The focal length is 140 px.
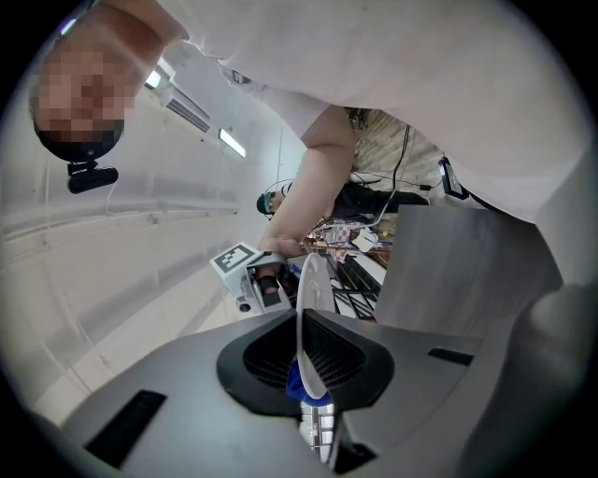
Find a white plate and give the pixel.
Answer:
(315, 285)

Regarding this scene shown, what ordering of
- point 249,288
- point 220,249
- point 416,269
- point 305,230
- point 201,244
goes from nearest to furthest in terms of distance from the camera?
1. point 249,288
2. point 305,230
3. point 416,269
4. point 201,244
5. point 220,249

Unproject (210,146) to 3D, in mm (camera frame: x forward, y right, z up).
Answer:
(2504, -1945, 2117)

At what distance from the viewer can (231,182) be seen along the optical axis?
12.008 feet

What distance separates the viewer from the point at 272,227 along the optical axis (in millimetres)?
261

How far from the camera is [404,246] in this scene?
2.280 ft

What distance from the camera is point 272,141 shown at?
377.3cm

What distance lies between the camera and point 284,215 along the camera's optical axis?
262mm

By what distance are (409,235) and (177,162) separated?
10.523 feet

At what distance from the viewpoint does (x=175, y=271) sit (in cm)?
212.8

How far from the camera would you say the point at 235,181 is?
152.76 inches

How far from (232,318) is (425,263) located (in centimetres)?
529.1

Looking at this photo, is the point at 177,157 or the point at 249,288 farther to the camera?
the point at 177,157

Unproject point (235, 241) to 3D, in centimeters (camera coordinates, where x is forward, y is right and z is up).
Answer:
(429.1, -198.2, -1.0)

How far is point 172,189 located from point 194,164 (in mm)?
736

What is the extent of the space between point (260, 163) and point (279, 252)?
4.516 m

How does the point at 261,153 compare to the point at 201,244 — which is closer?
the point at 201,244

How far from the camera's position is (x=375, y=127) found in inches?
94.89
